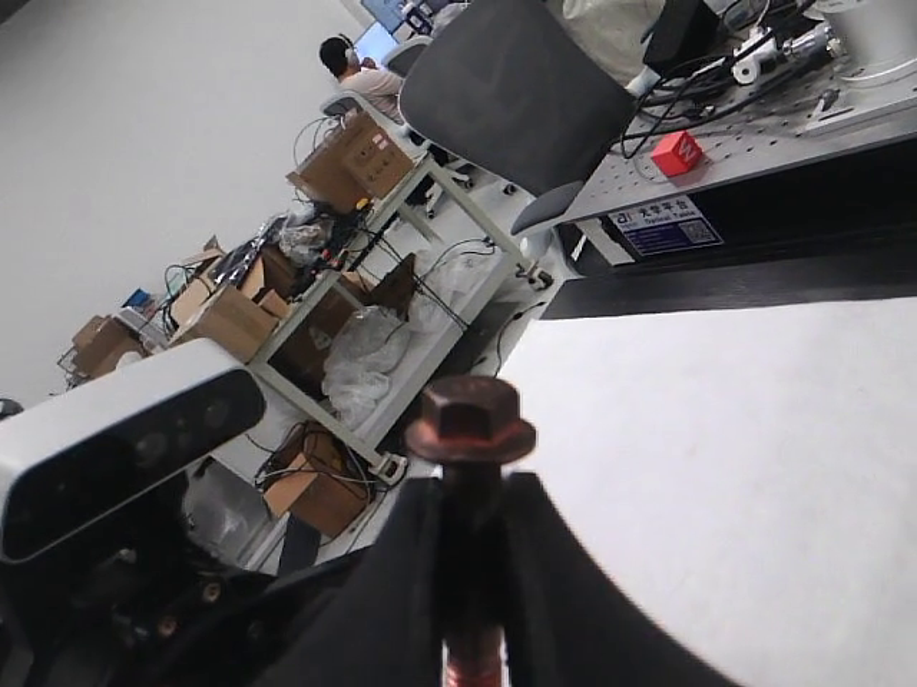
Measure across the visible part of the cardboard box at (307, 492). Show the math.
Physical span: about 23.4 cm
Edge pixels: (288, 512), (341, 458)
Span in the image = sqrt((341 - 288)^2 + (512 - 458)^2) = 76 px
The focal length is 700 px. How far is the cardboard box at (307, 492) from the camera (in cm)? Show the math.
Depth = focal length * physical span / span in the image = 700 * 23.4 / 76 = 215.5 cm
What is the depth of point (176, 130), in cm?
341.4
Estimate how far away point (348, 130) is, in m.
2.30
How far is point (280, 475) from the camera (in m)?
2.30
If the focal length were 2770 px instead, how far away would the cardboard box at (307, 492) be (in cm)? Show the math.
Depth = focal length * physical span / span in the image = 2770 * 23.4 / 76 = 852.9 cm
